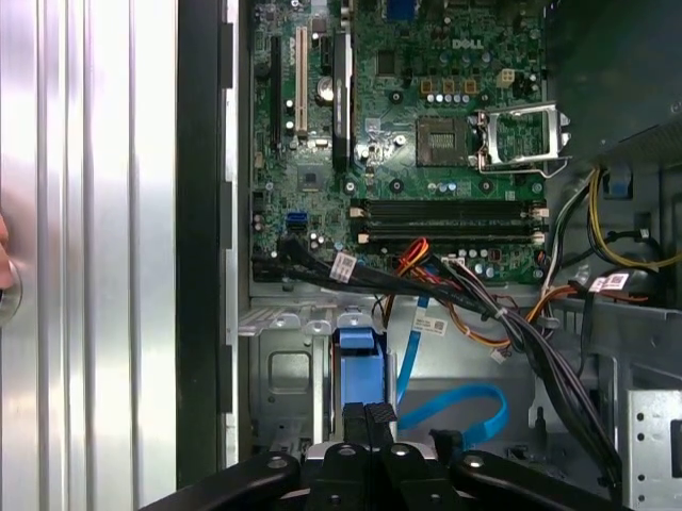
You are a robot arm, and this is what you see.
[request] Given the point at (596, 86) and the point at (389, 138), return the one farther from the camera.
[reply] point at (389, 138)
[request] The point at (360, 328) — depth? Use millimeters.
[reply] 212
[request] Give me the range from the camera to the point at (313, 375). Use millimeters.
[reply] 213
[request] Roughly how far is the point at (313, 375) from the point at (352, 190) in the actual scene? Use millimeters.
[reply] 181
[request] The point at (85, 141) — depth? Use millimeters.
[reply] 365
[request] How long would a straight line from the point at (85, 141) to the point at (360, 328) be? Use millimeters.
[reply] 310
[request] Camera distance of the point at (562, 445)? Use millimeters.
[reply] 335
